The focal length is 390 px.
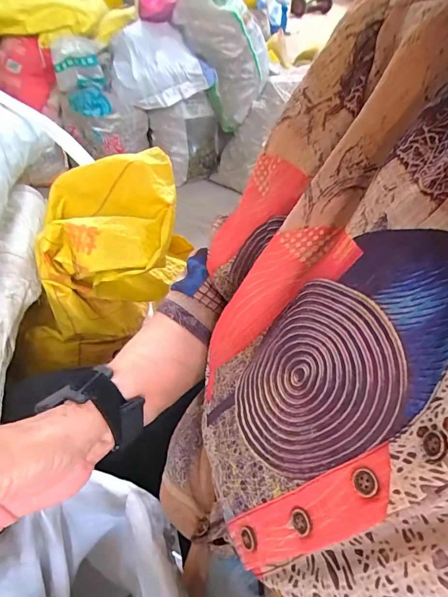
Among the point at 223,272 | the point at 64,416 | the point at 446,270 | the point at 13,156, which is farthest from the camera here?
the point at 13,156

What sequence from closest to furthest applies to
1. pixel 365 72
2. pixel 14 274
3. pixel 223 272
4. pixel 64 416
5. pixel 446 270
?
pixel 446 270
pixel 365 72
pixel 64 416
pixel 223 272
pixel 14 274

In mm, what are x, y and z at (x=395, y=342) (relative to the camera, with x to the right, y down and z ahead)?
(84, 21, 189)

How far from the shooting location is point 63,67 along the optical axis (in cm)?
126.9

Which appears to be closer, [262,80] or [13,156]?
[13,156]

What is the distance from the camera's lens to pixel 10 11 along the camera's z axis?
4.154ft

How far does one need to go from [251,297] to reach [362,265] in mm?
92

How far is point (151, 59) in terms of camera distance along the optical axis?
1450 millimetres

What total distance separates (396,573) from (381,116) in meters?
0.213

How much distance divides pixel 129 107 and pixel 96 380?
1.492m

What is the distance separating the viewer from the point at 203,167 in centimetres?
173.6

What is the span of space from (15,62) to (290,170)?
1.416 m

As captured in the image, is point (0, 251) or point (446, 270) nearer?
point (446, 270)

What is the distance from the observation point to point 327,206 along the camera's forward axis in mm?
223

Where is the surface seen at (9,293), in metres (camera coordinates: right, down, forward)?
(-0.283, -0.006, 0.510)

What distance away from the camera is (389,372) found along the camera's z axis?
19.1cm

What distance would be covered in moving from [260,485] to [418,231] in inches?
6.38

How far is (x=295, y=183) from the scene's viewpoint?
0.791ft

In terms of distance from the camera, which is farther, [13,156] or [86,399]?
[13,156]

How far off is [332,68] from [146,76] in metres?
1.484

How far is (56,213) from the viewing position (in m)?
0.602

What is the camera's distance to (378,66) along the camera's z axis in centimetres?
20.3

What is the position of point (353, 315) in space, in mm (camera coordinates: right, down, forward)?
(67, 9, 199)
